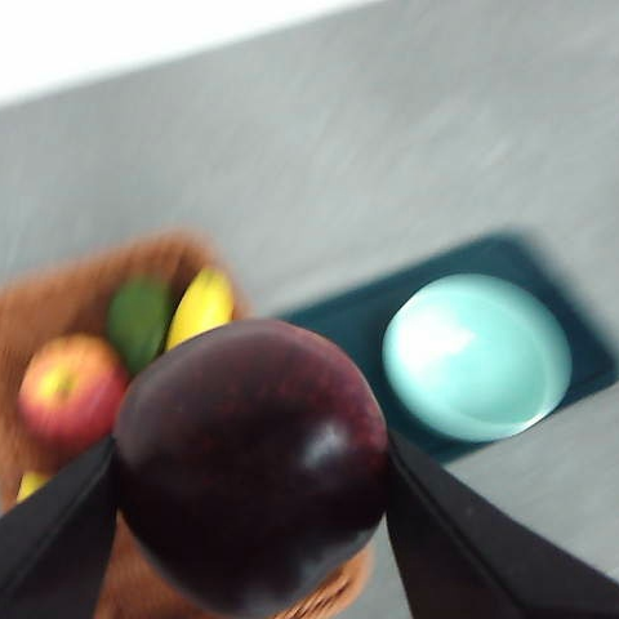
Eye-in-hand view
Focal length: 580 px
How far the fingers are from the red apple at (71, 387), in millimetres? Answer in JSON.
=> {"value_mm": 291}
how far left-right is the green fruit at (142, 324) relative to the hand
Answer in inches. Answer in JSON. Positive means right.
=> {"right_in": -3}
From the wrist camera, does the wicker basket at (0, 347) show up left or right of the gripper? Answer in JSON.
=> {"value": "left"}
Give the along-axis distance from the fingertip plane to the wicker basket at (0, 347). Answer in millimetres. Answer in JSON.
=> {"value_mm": 288}
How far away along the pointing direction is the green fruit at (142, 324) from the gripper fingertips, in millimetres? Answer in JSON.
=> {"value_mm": 288}
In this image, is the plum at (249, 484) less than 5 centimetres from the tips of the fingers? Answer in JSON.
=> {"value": true}
